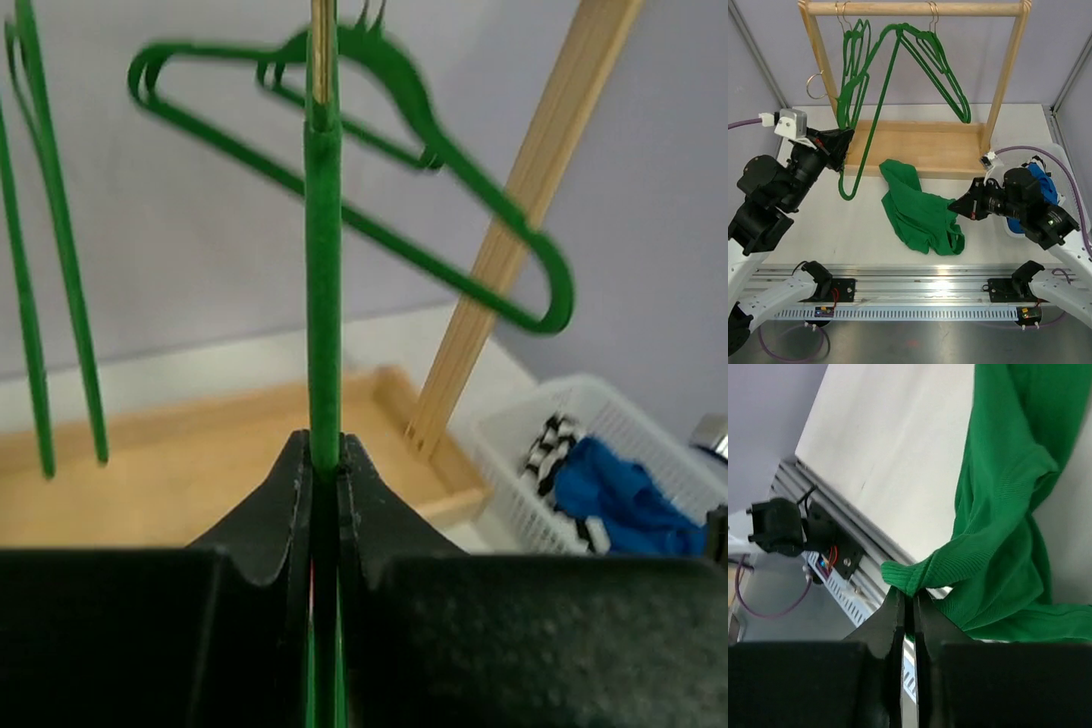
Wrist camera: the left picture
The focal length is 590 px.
point (711, 267) distance to camera: 80 cm
sensor-to-point (85, 65) distance: 54 cm
depth to point (640, 511): 66 cm
depth at point (580, 398): 84 cm
point (578, 330) depth beyond point (537, 478): 25 cm
3D dist point (578, 330) to point (85, 65): 80 cm
distance point (711, 267) to point (465, 320): 39 cm
camera-to-point (465, 320) distance: 66 cm
